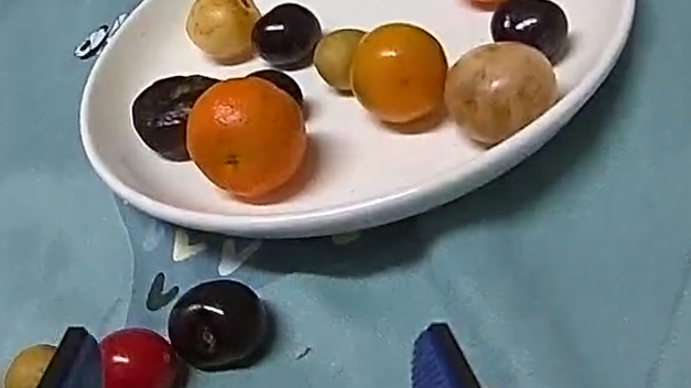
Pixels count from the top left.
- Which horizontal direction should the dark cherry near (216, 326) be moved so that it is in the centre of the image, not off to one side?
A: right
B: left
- A
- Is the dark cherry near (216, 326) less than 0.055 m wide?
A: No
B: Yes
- B
